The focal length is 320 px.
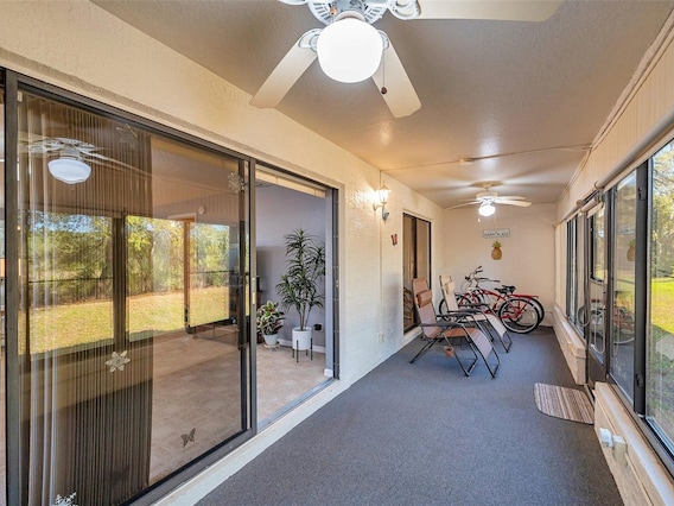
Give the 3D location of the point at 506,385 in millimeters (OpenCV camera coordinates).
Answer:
(1791, 1399, 3399)

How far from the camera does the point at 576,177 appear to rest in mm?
4147

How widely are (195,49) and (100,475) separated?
2156mm

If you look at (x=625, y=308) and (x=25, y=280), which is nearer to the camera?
(x=25, y=280)

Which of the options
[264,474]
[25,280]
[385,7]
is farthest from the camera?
[264,474]

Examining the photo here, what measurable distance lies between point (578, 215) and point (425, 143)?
2.65 m

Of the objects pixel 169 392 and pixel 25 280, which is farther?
pixel 169 392

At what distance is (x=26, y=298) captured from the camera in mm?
1314

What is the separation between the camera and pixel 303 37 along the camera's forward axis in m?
1.19

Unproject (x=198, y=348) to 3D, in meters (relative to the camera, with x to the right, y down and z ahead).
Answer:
(-0.86, 0.59, 2.03)

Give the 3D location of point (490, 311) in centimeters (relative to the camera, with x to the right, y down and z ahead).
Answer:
(287, 109, 600)

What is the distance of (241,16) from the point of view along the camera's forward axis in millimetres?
1474

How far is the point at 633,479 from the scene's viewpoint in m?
1.66

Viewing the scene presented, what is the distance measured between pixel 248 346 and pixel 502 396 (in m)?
2.50

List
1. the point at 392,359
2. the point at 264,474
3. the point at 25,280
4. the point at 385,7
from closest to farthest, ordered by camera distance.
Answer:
the point at 385,7, the point at 25,280, the point at 264,474, the point at 392,359

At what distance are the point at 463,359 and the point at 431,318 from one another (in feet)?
2.17

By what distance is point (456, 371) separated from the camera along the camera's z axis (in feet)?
12.6

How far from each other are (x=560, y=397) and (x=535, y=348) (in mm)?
1915

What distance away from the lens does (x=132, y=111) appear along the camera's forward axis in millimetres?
1647

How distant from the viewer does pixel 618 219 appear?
250 centimetres

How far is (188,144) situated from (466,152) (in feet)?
8.86

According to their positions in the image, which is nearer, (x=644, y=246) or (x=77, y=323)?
(x=77, y=323)

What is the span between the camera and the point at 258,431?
2353 millimetres
